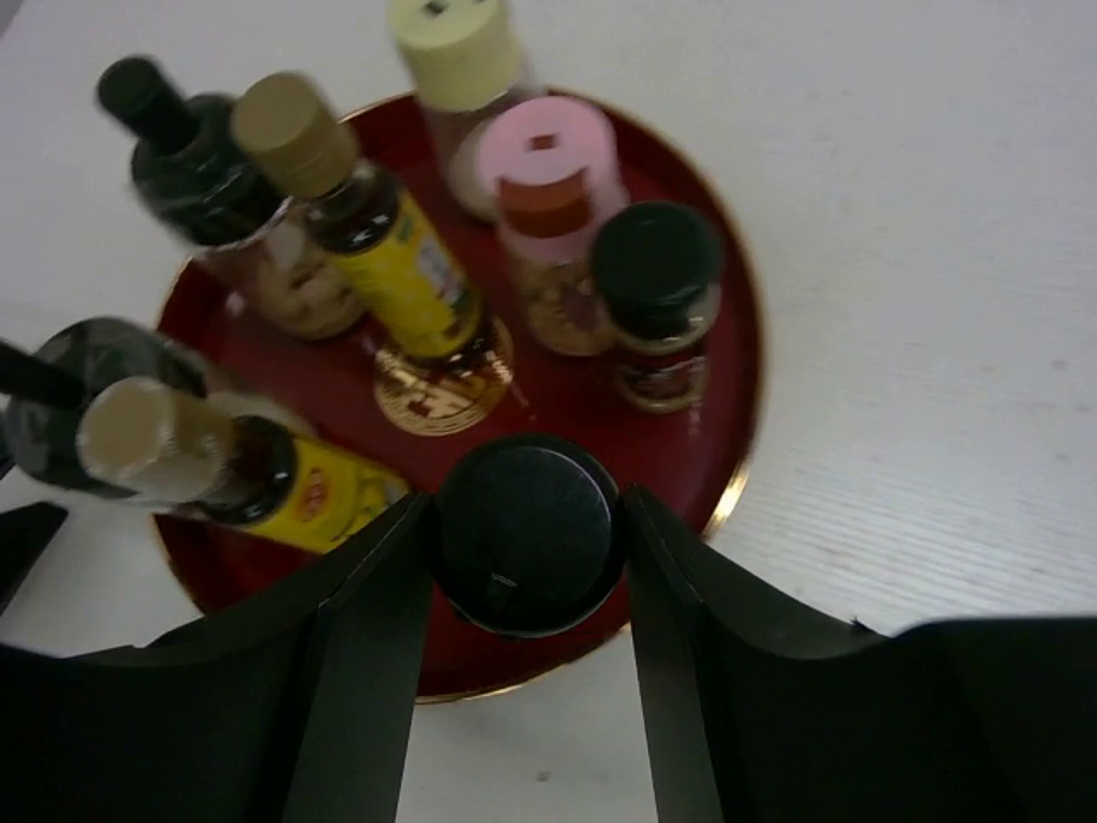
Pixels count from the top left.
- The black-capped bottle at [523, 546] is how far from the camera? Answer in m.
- 0.135 m
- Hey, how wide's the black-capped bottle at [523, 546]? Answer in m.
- 0.038 m
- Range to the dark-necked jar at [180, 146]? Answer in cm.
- 24.2 cm
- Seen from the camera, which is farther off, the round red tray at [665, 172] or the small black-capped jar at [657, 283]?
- the round red tray
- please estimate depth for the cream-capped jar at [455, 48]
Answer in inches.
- 9.9 in
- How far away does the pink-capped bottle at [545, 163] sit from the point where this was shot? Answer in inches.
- 8.8 in
